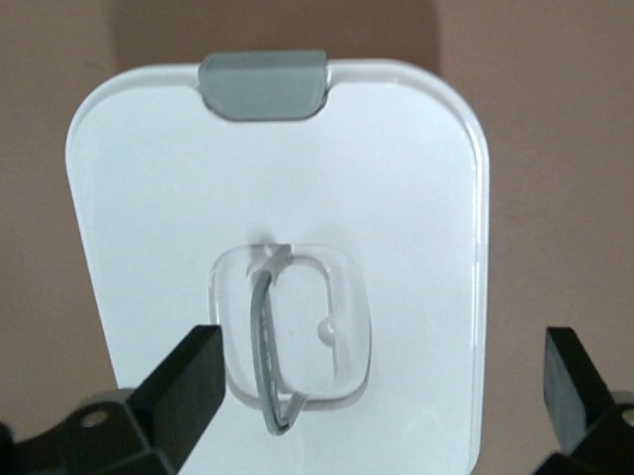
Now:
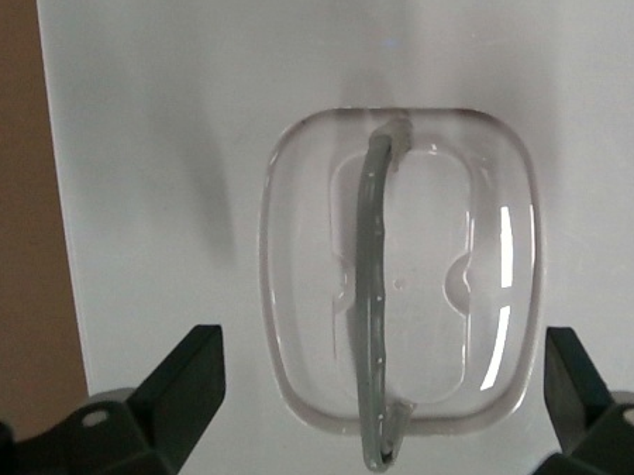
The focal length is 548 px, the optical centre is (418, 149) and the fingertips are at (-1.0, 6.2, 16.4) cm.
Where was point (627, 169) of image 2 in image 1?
[414, 272]
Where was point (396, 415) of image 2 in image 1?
[294, 400]
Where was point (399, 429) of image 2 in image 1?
[295, 408]
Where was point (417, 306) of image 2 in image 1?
[302, 343]
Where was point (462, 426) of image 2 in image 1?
[335, 405]
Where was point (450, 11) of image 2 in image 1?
[303, 195]
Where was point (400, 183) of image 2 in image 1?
[286, 281]
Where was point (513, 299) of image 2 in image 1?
[359, 339]
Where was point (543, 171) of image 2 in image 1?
[366, 274]
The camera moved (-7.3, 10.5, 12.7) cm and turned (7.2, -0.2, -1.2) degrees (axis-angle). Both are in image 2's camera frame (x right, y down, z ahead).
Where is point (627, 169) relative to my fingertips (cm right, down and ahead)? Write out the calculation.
Match in image 1: (414, 272)
Lens distortion: small
Corrected for the turn = (414, 272) rotated by (-7.2, 0.2, 1.2) degrees = (412, 347)
Disparity in x = 412 - 627 = -215 px
Pixels from centre = 412 - 418 = -6 px
Depth = (focal length × move right - pixels from centre × move ahead) / disparity = (548 × (-7.3) - (-6) × 12.7) / (-215) = (-4000.4 - (-76.2)) / (-215) = -3924.2 / (-215) = 18.3 cm
Right of the camera = (x - centre x) × depth / focal length = (627 - 418) × 18.3 / 548 = 7.0 cm
Down from the camera = (y - centre y) × depth / focal length = (169 - 149) × 18.3 / 548 = 0.7 cm
From the fingertips = (right, down, depth) - fingertips = (7.0, 0.7, 18.3) - (-1.0, 6.2, 16.4) = (8.0, -5.5, 1.9) cm
Between the fingers? no
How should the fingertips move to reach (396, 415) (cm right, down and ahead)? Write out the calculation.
Match in image 1: (294, 400)
Lens distortion: small
Corrected for the turn = (294, 400) rotated by (-7.2, 0.2, 1.2) degrees = (281, 486)
Disparity in x = 281 - 396 = -115 px
Pixels from centre = 281 - 418 = -137 px
Depth = (focal length × move right - pixels from centre × move ahead) / disparity = (548 × (-7.3) - (-137) × 12.7) / (-115) = (-4000.4 - (-1739.9)) / (-115) = -2260.5 / (-115) = 19.7 cm
Right of the camera = (x - centre x) × depth / focal length = (396 - 418) × 19.7 / 548 = -0.8 cm
Down from the camera = (y - centre y) × depth / focal length = (415 - 149) × 19.7 / 548 = 9.6 cm
From the fingertips = (right, down, depth) - fingertips = (-0.8, 9.6, 19.7) - (-1.0, 6.2, 16.4) = (0.2, 3.4, 3.3) cm
Between the fingers? no
